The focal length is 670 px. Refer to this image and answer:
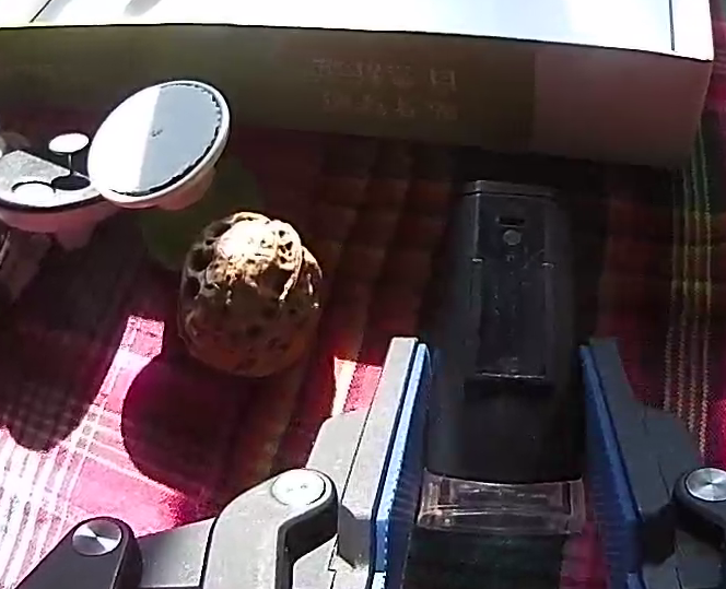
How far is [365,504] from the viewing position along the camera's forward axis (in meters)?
0.084

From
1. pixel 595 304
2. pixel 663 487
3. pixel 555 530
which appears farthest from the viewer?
pixel 595 304

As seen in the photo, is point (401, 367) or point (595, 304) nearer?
point (401, 367)

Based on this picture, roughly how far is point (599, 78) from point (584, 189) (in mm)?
29

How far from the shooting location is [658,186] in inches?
5.72

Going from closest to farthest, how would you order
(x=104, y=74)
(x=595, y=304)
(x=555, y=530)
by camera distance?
(x=555, y=530) < (x=595, y=304) < (x=104, y=74)

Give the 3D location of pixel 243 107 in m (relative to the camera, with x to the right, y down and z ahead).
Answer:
(-0.032, -0.047, 0.169)

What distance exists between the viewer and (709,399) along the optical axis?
0.390ft

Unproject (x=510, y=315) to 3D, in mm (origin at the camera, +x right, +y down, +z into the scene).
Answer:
(26, 4, 116)

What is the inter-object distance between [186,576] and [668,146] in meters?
0.131

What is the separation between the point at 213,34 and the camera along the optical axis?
0.488 ft

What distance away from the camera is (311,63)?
14.8cm

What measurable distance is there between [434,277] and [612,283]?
0.038m

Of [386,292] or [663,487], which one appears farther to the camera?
[386,292]

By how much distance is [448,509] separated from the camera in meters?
0.105

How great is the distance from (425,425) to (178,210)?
0.077m

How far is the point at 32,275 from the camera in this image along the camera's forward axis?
0.165 m

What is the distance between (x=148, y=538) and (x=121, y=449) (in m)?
0.060

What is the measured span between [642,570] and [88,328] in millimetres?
133

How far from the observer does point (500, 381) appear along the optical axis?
0.109 m

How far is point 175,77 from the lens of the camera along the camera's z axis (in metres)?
0.166

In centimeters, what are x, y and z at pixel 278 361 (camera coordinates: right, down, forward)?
(-1.6, 1.3, 12.9)

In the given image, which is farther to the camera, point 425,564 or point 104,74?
point 104,74
